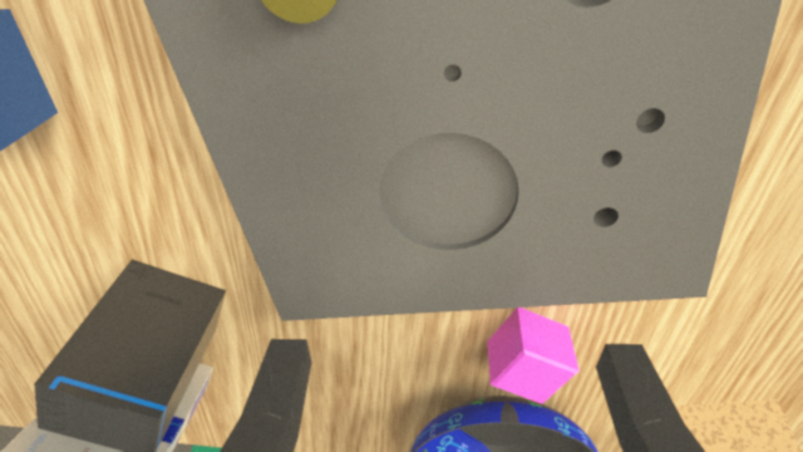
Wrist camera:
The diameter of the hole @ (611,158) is 0.007 m.
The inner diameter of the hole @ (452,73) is 0.006 m.
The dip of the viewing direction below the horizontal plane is 53 degrees.
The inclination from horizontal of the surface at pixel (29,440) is 66 degrees.
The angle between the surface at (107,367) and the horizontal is 90 degrees.
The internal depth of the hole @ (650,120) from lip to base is 0.006 m.
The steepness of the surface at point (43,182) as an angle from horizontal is 0 degrees.
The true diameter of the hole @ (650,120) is 0.009 m.
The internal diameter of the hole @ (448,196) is 0.051 m.
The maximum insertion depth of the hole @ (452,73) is 0.004 m.
